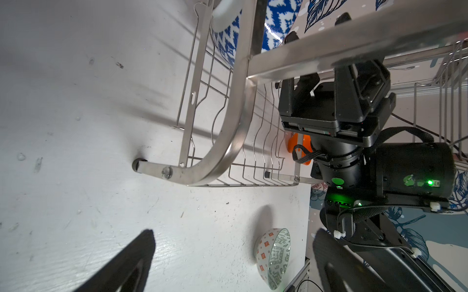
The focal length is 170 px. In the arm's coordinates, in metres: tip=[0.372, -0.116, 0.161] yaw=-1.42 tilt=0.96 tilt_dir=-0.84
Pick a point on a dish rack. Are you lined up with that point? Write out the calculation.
Dish rack: at (252, 95)
Where the gripper would land if lowered vertically: (130, 190)
Error right in the image ≈ 0.012 m
Error up in the image ≈ 0.077 m
Image right, in the arm's axes = (cos(yaw), sin(yaw)) = (cos(-1.42), sin(-1.42)) = (0.150, -0.989)
Image up, in the arm's axes = (-sin(yaw), cos(yaw)) = (0.989, 0.150)
Move = error right × image right + error up × image up = 0.012 × (0.150, -0.989) + 0.077 × (0.989, 0.150) = (0.078, 0.000) m
Target = tip + move = (0.372, -0.116) + (0.078, 0.000) = (0.450, -0.116) m
Length of the move = √(0.078² + 0.000²) = 0.078 m
Lined up (within 0.02 m)? 0.078 ≥ 0.02, so no
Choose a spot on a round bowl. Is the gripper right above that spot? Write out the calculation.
Round bowl: at (228, 18)
Where the gripper would land if lowered vertically: (130, 190)
Error right in the image ≈ 0.048 m
Error up in the image ≈ 0.163 m
Image right, in the arm's axes = (cos(yaw), sin(yaw)) = (cos(-1.42), sin(-1.42)) = (0.150, -0.989)
Image up, in the arm's axes = (-sin(yaw), cos(yaw)) = (0.989, 0.150)
Move = error right × image right + error up × image up = 0.048 × (0.150, -0.989) + 0.163 × (0.989, 0.150) = (0.168, -0.023) m
Target = tip + move = (0.372, -0.116) + (0.168, -0.023) = (0.540, -0.139) m
Length of the move = √(0.168² + (-0.023)²) = 0.170 m
Lined up (within 0.02 m)? 0.170 ≥ 0.02, so no
